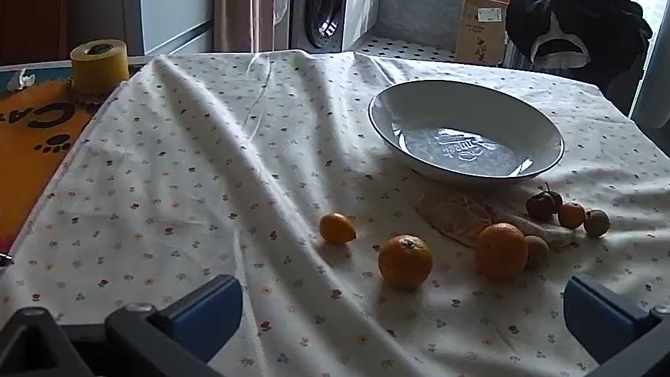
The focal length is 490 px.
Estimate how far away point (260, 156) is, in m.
0.468
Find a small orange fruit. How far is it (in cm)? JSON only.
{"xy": [404, 259], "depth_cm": 33.9}
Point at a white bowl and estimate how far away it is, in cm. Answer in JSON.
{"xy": [463, 134], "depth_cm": 54.7}
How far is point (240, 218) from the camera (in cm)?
38.8
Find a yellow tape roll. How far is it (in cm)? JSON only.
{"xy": [100, 62], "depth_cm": 52.3}
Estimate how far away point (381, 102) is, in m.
0.526
